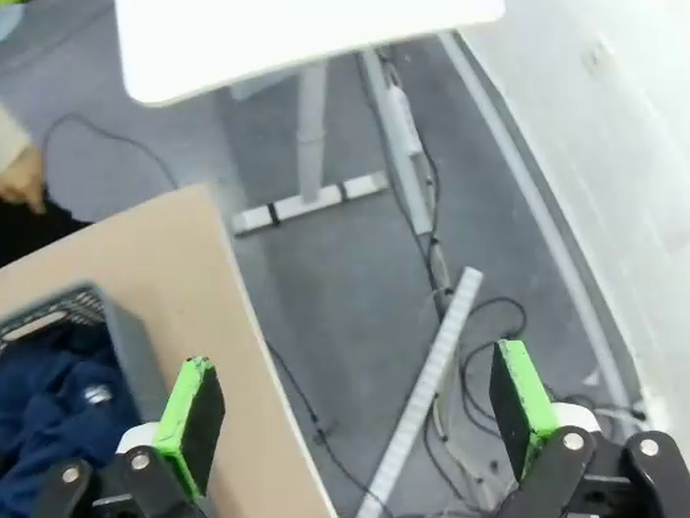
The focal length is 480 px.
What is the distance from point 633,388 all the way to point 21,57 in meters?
2.71

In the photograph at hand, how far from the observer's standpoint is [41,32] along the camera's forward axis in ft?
5.45

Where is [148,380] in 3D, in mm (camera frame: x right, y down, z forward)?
(-192, 118, 436)

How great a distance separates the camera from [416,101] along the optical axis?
1.66 meters

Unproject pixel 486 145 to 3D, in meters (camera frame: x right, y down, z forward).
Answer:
(0.502, -0.406, 1.638)

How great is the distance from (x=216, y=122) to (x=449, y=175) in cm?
82.0

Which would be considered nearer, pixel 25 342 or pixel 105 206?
pixel 25 342

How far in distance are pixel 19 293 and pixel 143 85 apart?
1.070 ft

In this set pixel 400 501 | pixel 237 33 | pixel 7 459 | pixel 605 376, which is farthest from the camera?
pixel 605 376

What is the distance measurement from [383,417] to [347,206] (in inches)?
26.30

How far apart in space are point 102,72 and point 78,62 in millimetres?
142

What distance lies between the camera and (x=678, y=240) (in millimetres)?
1045

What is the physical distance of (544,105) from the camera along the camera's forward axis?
142.3 cm

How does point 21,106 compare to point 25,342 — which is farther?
point 21,106

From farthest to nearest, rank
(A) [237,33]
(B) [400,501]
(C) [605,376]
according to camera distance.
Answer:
1. (C) [605,376]
2. (B) [400,501]
3. (A) [237,33]

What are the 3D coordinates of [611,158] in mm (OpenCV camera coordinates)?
(750, -287, 1204)

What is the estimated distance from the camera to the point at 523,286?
4.960 ft

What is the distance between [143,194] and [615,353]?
167.7 cm

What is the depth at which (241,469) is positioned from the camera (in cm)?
47.9

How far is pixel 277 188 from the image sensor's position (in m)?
1.55

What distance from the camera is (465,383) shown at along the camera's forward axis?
1422mm

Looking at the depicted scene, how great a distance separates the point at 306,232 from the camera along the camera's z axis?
1507 mm

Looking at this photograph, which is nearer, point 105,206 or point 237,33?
point 237,33
